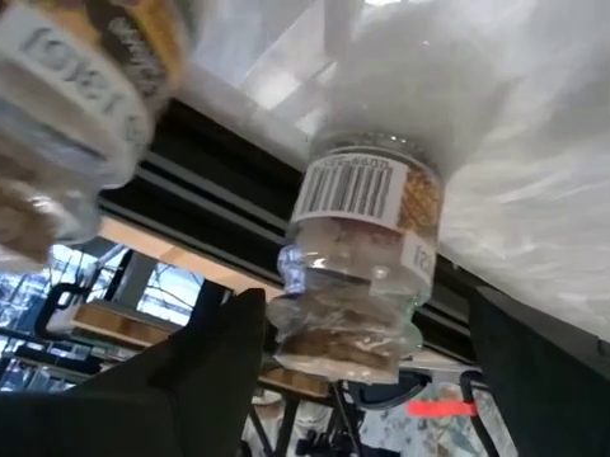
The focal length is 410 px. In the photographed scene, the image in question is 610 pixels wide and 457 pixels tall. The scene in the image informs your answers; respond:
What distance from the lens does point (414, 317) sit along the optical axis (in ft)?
0.747

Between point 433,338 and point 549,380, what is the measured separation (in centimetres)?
17.6

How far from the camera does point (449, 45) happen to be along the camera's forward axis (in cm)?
8.4

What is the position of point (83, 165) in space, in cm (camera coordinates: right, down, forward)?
(-3.6, -1.0, 6.9)

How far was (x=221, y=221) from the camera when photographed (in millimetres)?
175

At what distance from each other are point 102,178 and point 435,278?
131 mm

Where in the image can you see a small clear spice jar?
[361, 260]

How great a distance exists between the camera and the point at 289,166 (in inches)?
5.35

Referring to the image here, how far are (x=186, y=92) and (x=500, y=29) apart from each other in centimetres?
8.3

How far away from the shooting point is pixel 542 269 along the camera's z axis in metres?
0.157

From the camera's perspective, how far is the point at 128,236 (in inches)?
10.44

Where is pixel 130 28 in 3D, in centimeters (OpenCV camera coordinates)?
(-3.0, -3.4, 7.3)

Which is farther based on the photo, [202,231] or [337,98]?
[202,231]

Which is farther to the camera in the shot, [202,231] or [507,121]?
[202,231]

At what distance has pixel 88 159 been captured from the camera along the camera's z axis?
69 millimetres

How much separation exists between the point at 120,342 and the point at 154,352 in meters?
1.190

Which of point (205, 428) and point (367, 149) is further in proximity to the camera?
point (367, 149)

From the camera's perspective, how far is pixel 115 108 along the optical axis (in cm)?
7.2
